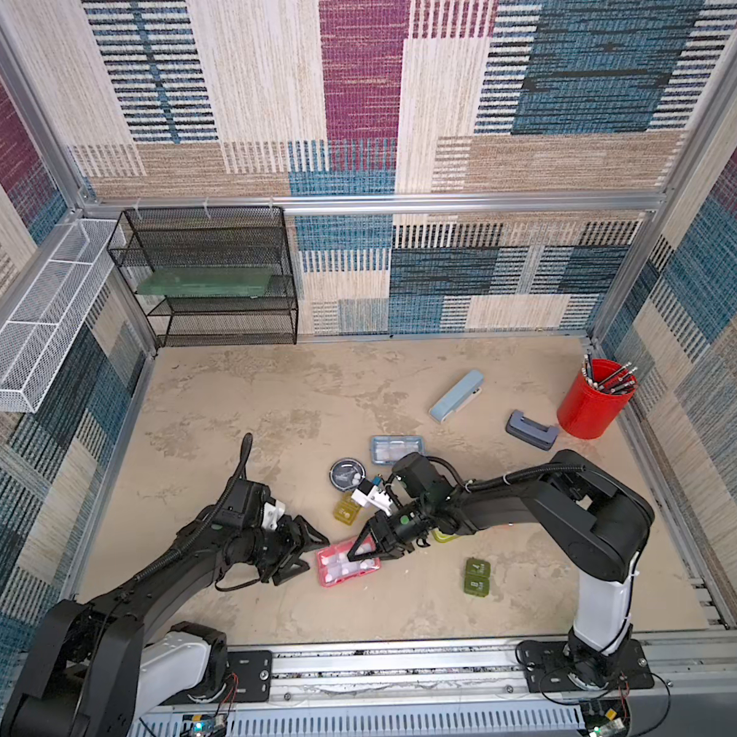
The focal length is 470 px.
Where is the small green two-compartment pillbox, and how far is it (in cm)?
(476, 582), 81.9 cm
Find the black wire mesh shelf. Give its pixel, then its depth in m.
(202, 271), 1.087 m
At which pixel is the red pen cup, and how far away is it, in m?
(601, 393), 0.917 m
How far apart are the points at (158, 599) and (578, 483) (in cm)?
49.9
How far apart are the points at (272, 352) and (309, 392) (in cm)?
16.4
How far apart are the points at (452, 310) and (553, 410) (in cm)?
35.7
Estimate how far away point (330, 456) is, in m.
1.011
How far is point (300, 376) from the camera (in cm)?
116.4
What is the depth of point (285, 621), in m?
0.807
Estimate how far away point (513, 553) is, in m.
0.877
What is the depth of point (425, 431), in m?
1.051
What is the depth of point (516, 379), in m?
1.144
